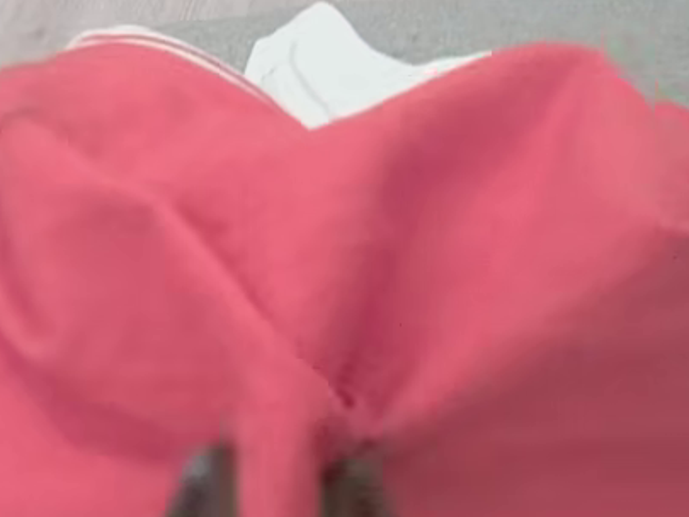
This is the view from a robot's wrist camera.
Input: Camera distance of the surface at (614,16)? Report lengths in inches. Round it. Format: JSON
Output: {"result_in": 11}
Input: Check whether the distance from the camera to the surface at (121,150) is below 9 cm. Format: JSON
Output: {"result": false}
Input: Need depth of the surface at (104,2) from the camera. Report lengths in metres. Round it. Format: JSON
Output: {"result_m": 1.05}
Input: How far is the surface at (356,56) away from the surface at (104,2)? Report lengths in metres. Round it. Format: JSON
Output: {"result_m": 0.92}
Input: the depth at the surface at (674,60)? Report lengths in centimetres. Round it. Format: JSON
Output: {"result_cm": 26}
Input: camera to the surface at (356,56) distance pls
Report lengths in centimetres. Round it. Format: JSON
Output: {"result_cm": 22}
